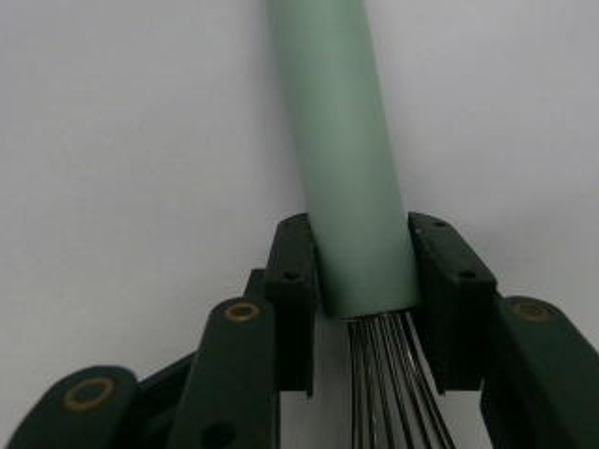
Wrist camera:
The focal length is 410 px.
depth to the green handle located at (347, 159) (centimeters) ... 8.3
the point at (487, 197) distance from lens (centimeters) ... 11.0
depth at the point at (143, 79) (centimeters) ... 12.0
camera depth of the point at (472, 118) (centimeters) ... 11.3
